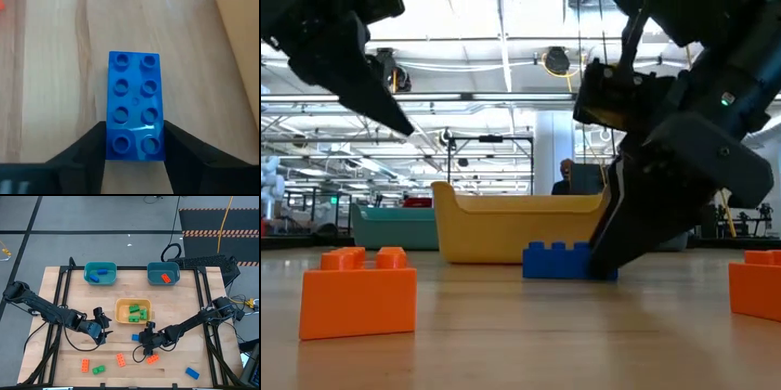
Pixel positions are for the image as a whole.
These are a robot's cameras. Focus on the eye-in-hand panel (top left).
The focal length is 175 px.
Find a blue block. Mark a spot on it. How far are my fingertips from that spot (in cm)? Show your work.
Where the fingertips would meet: pixel (132, 127), depth ≈ 10.9 cm
Blue block: pixel (134, 105), depth ≈ 9.8 cm
Forward = object depth - fingertip depth = 9.8 - 10.9 = -1.1 cm
Right of the fingertips ≈ 0.1 cm
Down from the fingertips ≈ -1.4 cm
Distance = √(forward² + right² + down²) = √((-1.1)² + 0.1² + (-1.4)²) = 1.8 cm
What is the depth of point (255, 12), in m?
0.103
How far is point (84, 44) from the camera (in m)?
0.125
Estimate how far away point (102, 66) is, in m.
0.121
